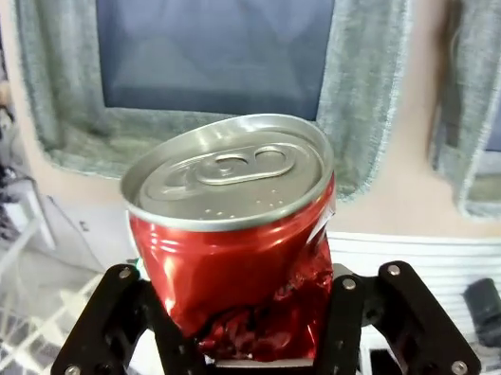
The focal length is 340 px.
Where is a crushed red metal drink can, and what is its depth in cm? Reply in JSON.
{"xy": [218, 235], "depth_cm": 8.8}
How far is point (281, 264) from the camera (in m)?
0.092
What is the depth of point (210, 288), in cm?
9.0
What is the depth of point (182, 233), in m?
0.090
